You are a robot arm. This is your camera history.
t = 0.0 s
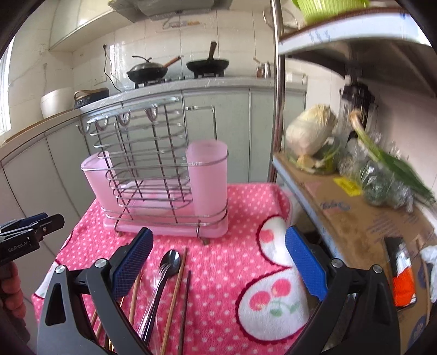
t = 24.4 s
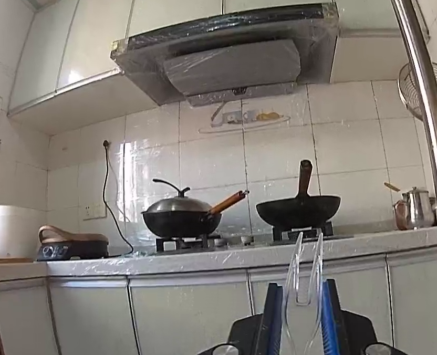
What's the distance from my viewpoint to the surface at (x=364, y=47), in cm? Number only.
118.5
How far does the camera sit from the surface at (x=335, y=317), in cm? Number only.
8.9
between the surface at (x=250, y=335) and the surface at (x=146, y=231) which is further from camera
surface at (x=146, y=231)
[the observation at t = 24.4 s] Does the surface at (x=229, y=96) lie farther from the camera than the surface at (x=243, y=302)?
yes
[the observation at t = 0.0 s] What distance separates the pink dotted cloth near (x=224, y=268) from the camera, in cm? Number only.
24.9
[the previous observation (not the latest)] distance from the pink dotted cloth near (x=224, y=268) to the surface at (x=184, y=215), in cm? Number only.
11.0
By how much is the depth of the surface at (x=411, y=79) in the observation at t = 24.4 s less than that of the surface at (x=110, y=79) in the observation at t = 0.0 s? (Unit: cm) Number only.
71.7
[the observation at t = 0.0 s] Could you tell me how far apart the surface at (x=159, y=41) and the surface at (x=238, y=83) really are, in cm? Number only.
98.1
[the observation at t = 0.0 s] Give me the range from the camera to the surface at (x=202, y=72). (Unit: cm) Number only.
101.7
